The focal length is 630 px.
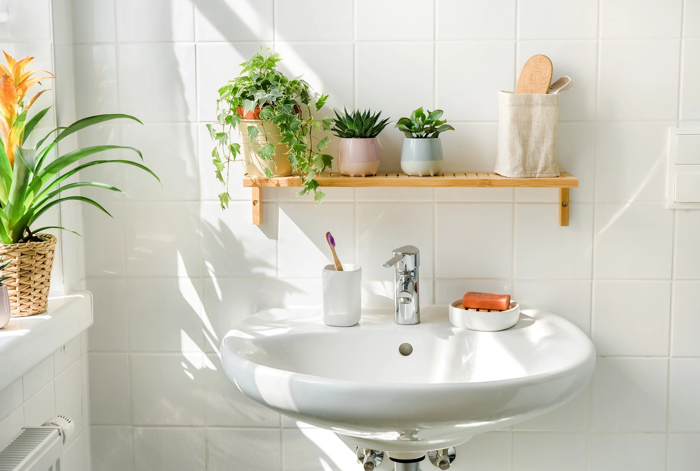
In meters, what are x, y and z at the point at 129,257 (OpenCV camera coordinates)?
(-0.51, 0.05, 1.45)

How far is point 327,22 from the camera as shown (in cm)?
136

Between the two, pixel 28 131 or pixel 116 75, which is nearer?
pixel 28 131

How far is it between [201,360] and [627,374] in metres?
0.97

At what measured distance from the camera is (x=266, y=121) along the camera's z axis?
50.1 inches

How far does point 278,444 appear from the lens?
57.5 inches

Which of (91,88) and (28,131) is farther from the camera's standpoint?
(91,88)

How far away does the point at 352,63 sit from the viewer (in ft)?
4.49

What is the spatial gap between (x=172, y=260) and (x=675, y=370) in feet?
3.80

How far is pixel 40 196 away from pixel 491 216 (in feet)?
3.02

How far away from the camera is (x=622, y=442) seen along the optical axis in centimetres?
142

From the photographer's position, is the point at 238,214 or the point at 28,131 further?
the point at 238,214

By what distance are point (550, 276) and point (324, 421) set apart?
0.65 meters

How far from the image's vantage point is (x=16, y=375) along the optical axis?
3.48 feet

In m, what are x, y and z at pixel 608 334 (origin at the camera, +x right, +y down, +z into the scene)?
(0.57, 0.22, 1.40)

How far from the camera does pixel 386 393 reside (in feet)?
3.17

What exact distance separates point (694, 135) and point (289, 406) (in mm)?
1008

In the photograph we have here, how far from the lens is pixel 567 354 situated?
117cm

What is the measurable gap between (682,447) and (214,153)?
1214 mm

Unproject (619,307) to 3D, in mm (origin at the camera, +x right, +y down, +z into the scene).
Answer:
(596, 160, 1395)

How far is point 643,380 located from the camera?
4.61 ft
